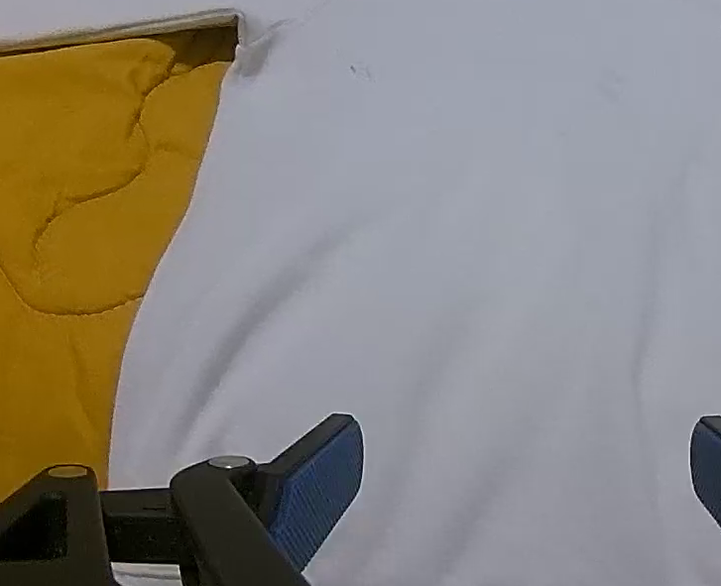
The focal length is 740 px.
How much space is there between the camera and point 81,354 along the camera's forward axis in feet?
1.008

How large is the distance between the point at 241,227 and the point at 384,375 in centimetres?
10.4

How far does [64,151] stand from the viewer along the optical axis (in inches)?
14.90

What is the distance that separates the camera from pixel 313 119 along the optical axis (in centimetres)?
41.6

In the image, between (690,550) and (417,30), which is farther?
(417,30)

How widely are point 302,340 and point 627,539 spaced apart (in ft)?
0.509

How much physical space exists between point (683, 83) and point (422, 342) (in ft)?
0.894

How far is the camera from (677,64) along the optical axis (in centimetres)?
45.3

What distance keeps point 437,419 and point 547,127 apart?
8.03 inches

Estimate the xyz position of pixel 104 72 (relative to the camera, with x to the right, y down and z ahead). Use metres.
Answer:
(-0.158, -0.127, 0.417)

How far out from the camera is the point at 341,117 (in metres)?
0.416

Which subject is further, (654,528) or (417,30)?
(417,30)

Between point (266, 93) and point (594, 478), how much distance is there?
28.7cm

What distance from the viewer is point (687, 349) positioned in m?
0.326

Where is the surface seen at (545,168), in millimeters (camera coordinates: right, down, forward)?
(100, -69, 395)

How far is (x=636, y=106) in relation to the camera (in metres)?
0.427

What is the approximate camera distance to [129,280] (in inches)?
13.12

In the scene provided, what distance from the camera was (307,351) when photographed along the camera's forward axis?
0.311m

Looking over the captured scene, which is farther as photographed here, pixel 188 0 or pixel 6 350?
pixel 188 0

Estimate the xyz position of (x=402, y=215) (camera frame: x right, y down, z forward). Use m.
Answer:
(0.020, -0.038, 0.368)

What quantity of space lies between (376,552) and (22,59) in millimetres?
352
